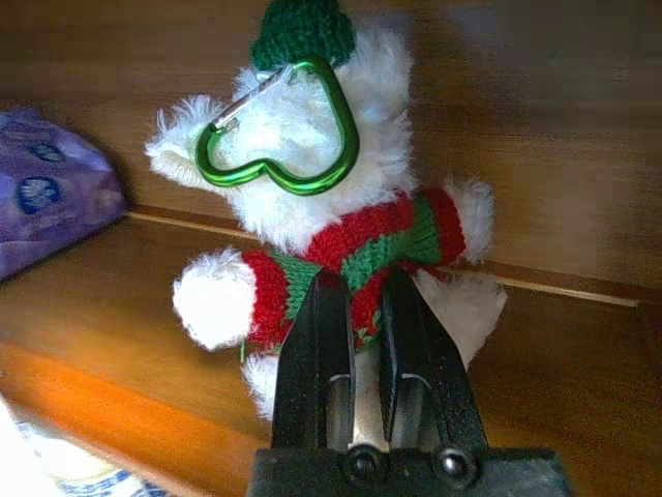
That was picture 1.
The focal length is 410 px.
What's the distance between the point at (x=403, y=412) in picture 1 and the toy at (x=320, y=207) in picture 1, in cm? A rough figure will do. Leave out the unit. 5
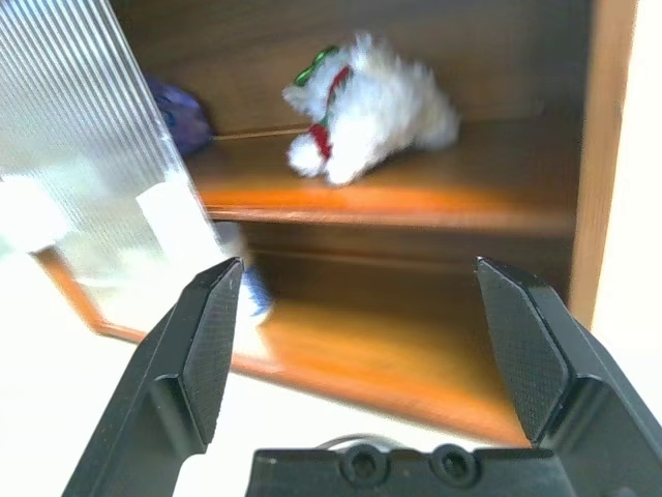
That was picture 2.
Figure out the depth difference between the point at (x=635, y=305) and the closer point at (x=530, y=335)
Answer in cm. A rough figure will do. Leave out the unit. 12
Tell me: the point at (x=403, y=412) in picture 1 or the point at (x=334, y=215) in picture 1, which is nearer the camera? point at (x=403, y=412) in picture 1
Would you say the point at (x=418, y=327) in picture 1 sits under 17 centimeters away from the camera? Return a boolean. true
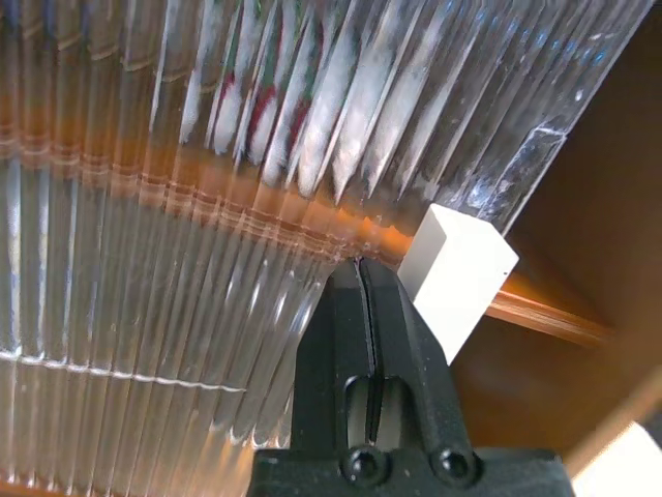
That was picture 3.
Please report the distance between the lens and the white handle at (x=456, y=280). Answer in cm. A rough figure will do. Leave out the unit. 9
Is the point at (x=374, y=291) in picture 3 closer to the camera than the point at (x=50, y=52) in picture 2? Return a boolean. true
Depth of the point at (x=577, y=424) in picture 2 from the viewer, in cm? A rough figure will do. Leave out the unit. 7
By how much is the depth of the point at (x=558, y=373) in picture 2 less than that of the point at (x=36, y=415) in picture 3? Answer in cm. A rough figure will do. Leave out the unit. 10
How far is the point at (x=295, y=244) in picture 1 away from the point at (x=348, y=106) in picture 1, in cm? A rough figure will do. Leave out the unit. 4
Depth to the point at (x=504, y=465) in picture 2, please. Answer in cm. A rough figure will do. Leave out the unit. 6
